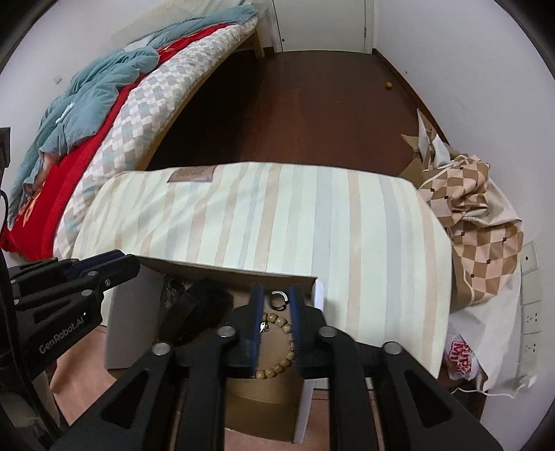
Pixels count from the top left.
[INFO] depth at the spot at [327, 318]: 0.185 m
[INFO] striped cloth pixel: [278, 215]
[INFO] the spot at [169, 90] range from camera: 0.474 m
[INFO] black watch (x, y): [194, 312]
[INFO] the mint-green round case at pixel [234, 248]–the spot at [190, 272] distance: not found
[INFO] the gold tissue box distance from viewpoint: not in view
